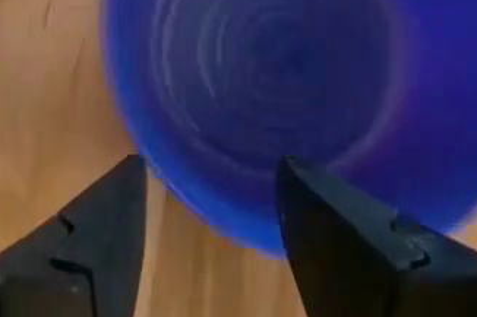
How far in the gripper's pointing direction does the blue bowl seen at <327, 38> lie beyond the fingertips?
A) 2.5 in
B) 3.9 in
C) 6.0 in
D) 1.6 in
A)
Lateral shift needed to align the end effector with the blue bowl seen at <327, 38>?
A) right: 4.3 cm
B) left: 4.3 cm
A)
